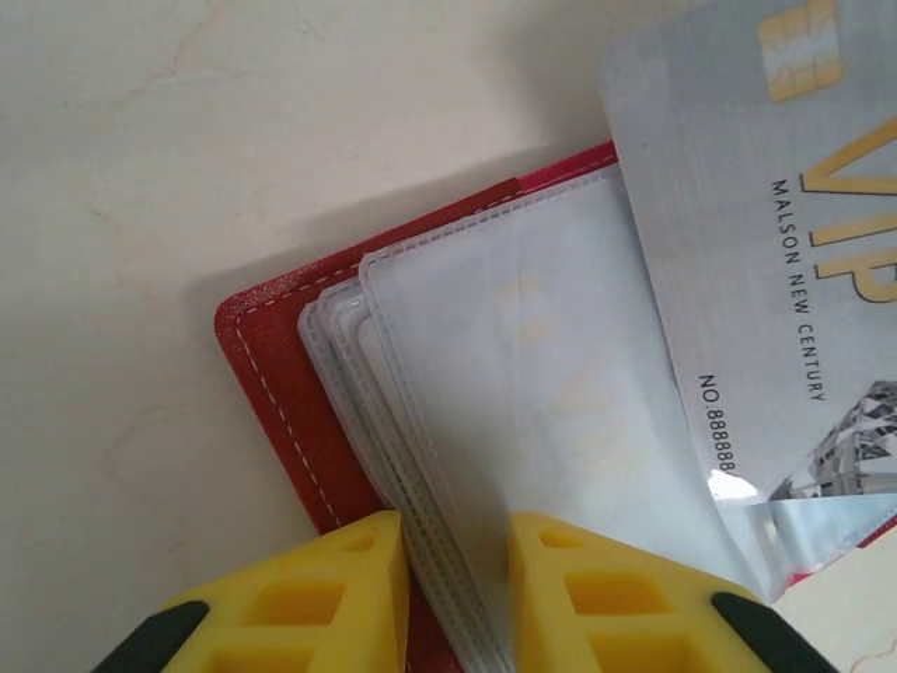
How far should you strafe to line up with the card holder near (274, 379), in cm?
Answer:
left 3.0
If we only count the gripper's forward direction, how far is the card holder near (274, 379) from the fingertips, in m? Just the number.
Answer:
0.008
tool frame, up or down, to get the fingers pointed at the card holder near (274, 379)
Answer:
up
